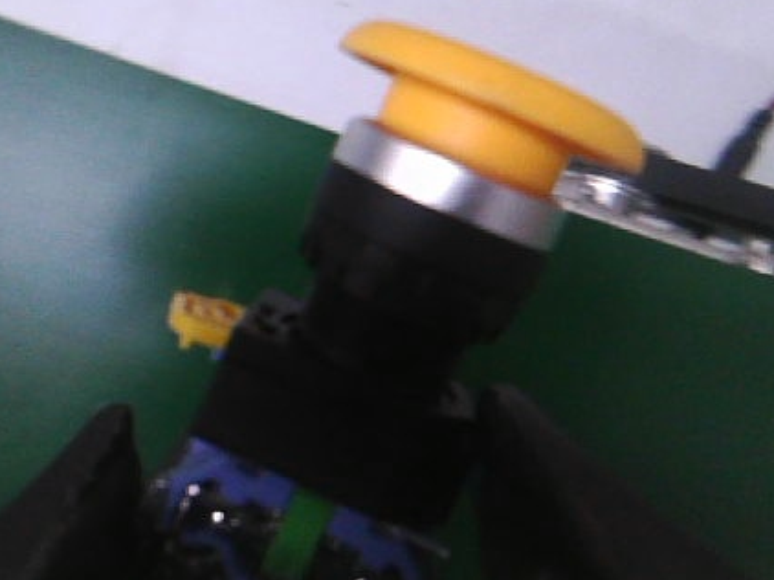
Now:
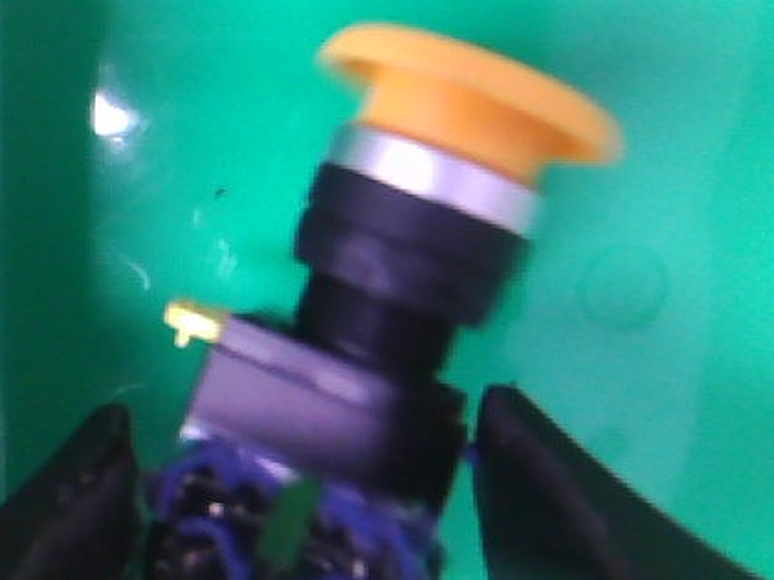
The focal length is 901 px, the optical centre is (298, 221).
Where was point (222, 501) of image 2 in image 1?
moved
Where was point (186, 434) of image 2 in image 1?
moved
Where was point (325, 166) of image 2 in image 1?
moved
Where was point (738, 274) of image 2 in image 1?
out of view
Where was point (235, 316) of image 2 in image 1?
moved
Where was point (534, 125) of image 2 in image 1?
moved
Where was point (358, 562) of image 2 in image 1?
moved
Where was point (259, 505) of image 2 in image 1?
moved
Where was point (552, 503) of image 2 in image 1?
on the gripper
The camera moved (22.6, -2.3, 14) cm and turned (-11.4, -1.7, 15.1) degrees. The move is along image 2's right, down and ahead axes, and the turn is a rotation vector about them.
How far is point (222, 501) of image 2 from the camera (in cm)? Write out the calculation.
Match in image 1: it moved, so can't triangulate
Depth by eye ~ 10.0 cm
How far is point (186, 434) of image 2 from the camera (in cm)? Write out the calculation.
Match in image 1: it moved, so can't triangulate
Depth by eye ~ 10.4 cm
